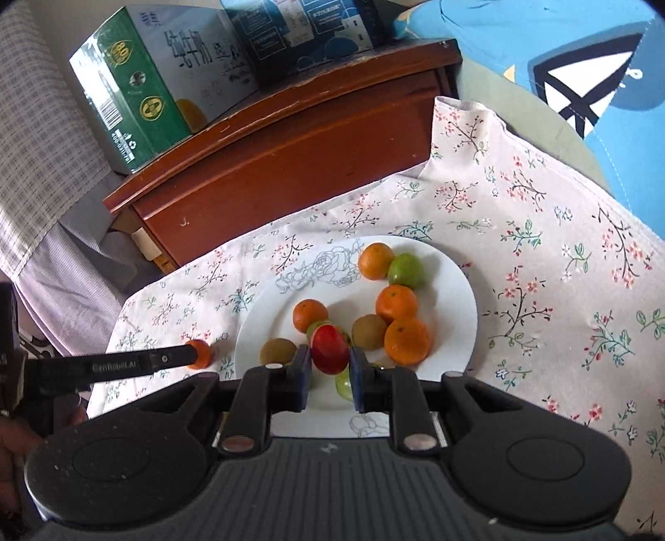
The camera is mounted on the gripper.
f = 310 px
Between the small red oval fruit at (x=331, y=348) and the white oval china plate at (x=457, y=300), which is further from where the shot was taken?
The white oval china plate.
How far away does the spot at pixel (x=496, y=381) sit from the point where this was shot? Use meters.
0.175 meters.
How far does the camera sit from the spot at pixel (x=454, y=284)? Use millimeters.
232 millimeters.
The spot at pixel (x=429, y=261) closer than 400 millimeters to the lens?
Yes.
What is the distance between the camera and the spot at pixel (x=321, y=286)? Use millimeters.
304 millimeters.
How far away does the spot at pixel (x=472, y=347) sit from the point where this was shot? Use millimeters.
188 millimeters.
